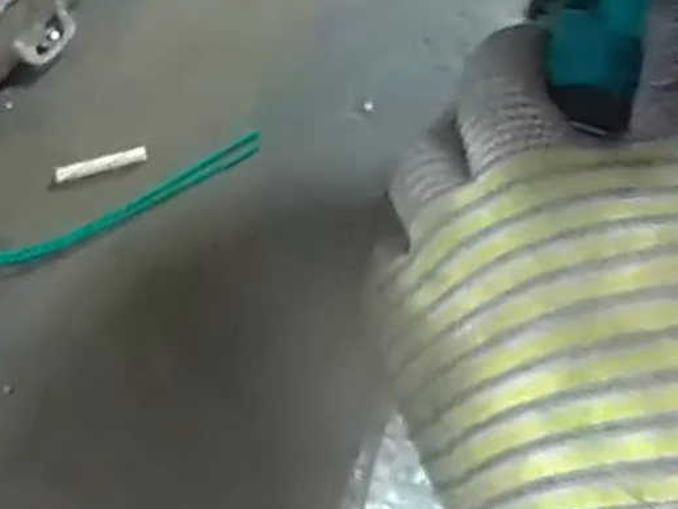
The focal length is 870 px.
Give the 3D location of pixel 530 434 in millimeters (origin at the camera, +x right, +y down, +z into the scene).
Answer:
(38, 36, 188)

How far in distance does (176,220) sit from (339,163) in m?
0.052

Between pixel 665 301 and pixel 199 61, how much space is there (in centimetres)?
15.7

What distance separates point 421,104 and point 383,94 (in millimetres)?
12

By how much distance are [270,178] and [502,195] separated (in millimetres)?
85

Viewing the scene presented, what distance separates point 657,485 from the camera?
0.177 m

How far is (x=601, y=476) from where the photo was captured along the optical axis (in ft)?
0.594

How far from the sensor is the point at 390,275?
22.0 centimetres

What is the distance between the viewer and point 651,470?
177 mm

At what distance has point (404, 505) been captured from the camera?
240mm

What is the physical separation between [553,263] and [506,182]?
2.2 cm

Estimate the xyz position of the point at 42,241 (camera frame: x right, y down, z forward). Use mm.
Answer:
(-87, -4, 248)

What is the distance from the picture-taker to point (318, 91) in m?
0.270

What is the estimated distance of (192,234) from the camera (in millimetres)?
255

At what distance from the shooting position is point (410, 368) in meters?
0.208

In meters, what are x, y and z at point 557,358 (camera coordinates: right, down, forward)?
(0.044, 0.020, 0.185)

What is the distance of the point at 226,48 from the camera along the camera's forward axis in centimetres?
27.0

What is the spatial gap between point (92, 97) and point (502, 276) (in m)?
0.141
